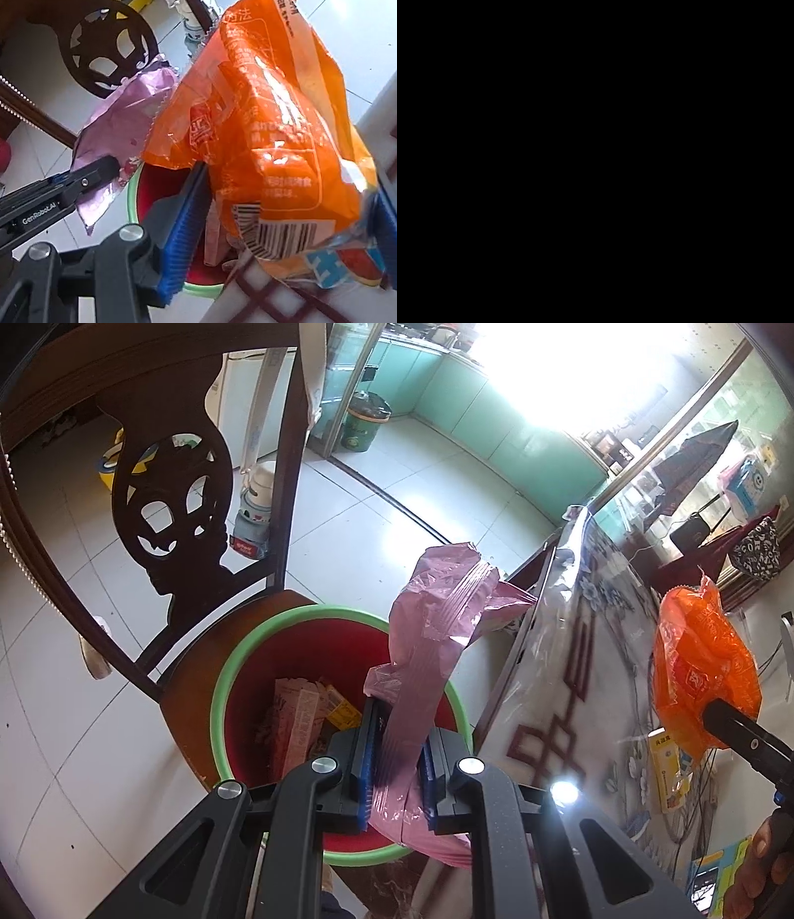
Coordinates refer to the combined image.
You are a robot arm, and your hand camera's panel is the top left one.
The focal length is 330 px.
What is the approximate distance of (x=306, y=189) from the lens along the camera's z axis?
0.291ft

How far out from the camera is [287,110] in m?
0.095

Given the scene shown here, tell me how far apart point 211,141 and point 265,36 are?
0.042 meters

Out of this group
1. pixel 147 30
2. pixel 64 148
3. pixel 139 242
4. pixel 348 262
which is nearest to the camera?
pixel 139 242

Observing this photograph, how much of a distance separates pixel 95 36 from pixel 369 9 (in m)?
1.113

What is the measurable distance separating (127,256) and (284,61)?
79 millimetres

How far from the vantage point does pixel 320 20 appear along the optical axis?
47.18 inches

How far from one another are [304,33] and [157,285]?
0.092 metres

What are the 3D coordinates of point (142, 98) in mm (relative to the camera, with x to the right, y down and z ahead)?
(-45, -48, 258)

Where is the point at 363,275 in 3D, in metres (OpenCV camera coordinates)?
(0.059, 0.047, 0.112)

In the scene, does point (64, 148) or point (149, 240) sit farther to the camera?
point (64, 148)

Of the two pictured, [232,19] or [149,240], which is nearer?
[149,240]

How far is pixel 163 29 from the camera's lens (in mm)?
1594

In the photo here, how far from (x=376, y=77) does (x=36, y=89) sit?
196.7 cm

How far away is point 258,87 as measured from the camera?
9.9 centimetres

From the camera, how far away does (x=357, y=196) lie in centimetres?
9.1

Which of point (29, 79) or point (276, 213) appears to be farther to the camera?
point (29, 79)

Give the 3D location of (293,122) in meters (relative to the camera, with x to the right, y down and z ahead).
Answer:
(0.028, -0.011, 0.094)

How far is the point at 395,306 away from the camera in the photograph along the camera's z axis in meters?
0.202

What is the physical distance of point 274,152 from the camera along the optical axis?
0.092 meters

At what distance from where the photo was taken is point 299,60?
10.4cm

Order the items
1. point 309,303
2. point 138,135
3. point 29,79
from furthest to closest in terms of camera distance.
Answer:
point 29,79
point 138,135
point 309,303

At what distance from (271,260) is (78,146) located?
192mm
